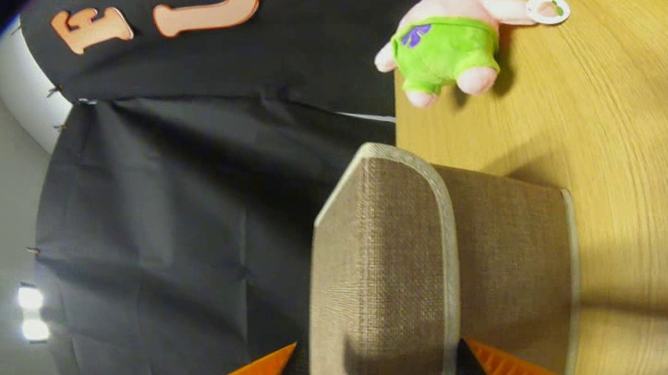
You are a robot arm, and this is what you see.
| the point at <280, 344>–the point at <379, 128> distance (millimetres) | 915 |
| the point at <230, 169> camera distance (millimetres) | 960 |
| the point at <280, 344> vs the point at <515, 89> nearer | point at <515, 89> |
| depth of the point at <379, 128> (millimetres) | 1115 |
| range to the point at <163, 85> (millimetres) | 943 |
| estimated depth of the point at <533, 35> (millimetres) | 248 |
| straight-line distance the point at <533, 35> to the point at <163, 85> (millimetres) | 1130 |
| distance camera to the point at <224, 345> (millimetres) | 749 |
